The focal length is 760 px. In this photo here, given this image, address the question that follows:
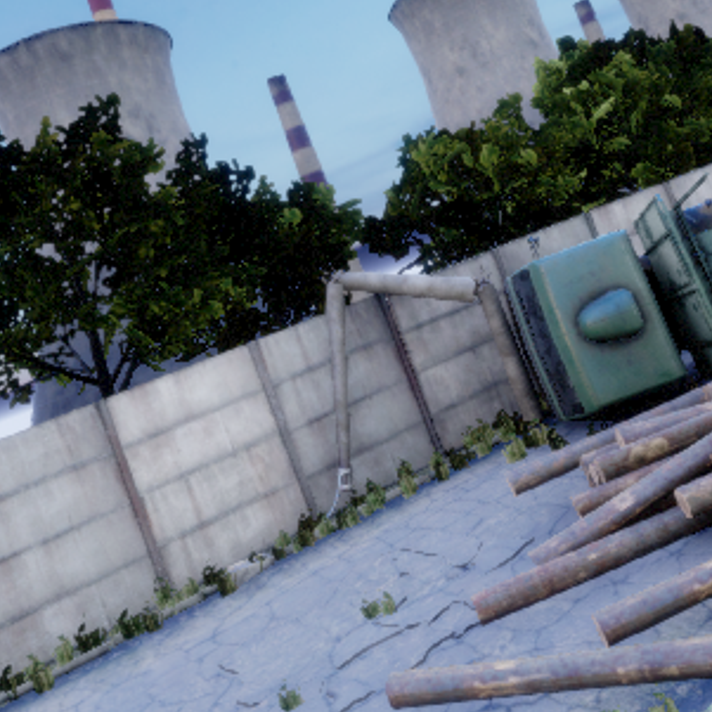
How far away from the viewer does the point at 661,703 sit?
659cm

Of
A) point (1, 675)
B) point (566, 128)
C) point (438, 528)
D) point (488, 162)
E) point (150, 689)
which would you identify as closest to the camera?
point (150, 689)

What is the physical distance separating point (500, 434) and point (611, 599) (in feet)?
25.3

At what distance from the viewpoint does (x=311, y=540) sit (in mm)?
14389

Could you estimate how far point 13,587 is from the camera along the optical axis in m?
13.8

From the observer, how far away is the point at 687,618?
752 cm

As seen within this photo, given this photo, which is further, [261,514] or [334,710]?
[261,514]

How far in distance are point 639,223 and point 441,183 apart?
6250 mm

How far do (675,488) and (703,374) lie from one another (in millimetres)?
5924

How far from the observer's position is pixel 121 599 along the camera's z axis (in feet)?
47.1

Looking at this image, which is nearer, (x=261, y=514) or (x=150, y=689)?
(x=150, y=689)

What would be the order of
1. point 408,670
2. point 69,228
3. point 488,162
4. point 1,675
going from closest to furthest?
point 408,670
point 1,675
point 69,228
point 488,162

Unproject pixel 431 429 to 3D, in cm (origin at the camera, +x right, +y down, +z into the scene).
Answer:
(166, 140, 1638)

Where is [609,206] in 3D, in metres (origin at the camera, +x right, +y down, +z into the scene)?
(6.41, -3.81, 18.31)

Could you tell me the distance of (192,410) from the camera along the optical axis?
14899 millimetres

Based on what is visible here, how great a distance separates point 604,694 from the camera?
7013 millimetres

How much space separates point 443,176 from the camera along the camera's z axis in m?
19.3

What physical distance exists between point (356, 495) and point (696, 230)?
8679mm

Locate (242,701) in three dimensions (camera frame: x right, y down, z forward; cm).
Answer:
(-125, 382, 963)

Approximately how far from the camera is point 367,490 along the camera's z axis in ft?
49.5

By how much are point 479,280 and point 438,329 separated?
1507mm

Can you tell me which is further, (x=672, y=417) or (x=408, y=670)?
(x=672, y=417)

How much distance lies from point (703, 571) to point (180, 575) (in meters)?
9.77
